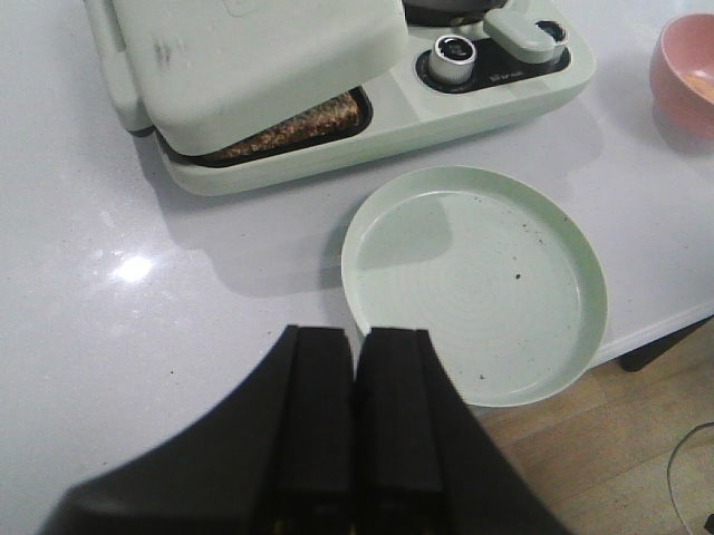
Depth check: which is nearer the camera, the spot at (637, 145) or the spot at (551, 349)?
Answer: spot at (551, 349)
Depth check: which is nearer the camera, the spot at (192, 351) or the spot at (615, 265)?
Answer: spot at (192, 351)
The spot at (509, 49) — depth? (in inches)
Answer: 15.4
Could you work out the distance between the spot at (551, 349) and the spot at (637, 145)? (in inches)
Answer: 8.8
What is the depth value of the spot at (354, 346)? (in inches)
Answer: 14.1
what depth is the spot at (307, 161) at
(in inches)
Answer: 14.6
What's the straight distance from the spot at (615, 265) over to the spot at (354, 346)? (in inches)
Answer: 8.2
